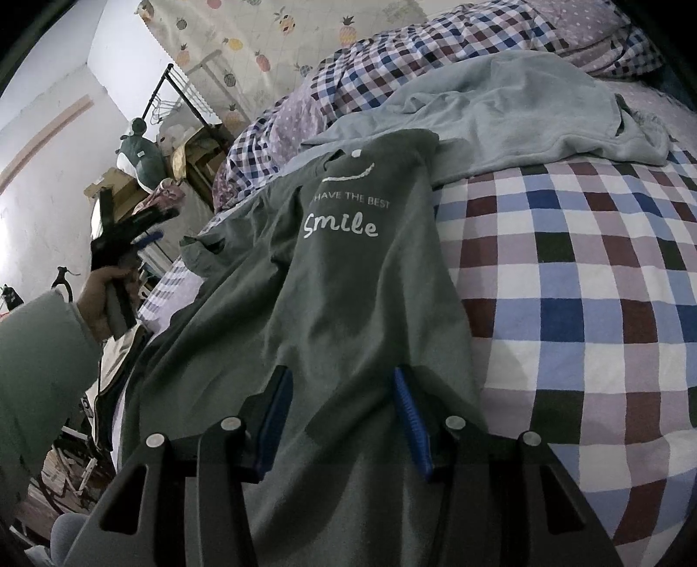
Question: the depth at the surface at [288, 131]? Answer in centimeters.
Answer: It's 63.3 cm away.

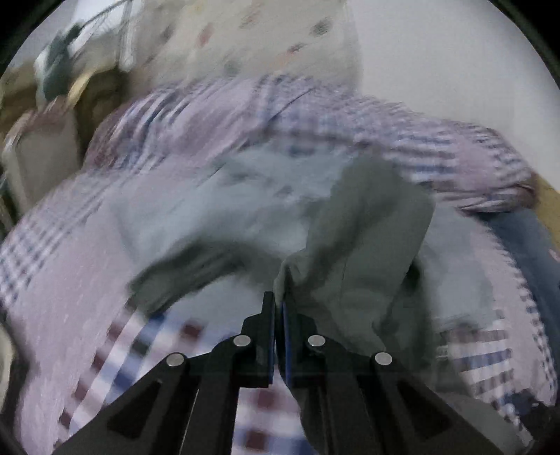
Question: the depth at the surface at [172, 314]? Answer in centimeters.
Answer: It's 22.3 cm away.

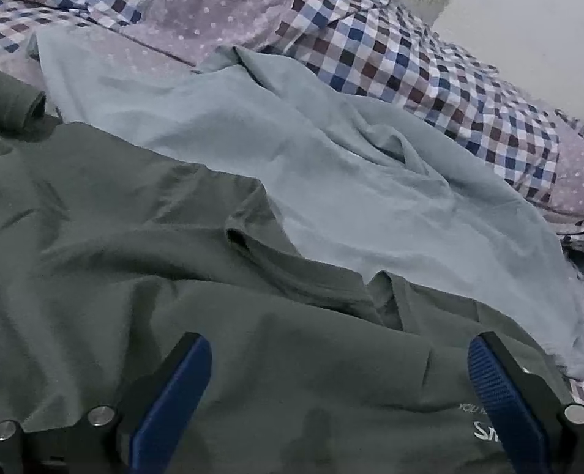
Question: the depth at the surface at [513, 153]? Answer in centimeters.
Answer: It's 63.9 cm away.

